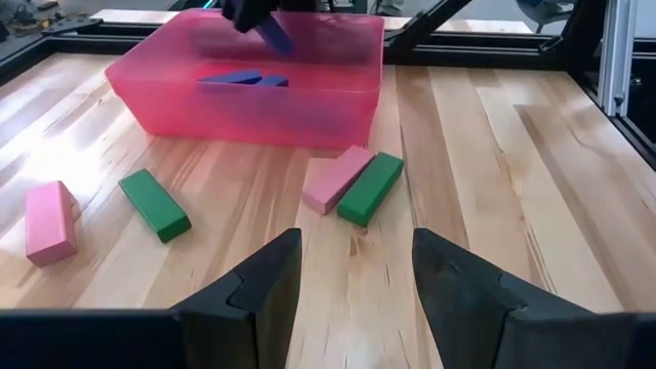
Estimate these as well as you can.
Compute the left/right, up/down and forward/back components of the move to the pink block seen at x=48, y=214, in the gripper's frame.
22.5 cm left, then 4.9 cm down, then 13.0 cm forward
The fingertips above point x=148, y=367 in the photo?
yes
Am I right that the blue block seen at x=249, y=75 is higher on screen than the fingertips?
yes
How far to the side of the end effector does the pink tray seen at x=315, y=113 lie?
2.4 cm left
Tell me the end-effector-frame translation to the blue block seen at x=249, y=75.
10.8 cm left, then 4.6 cm up, then 32.4 cm forward
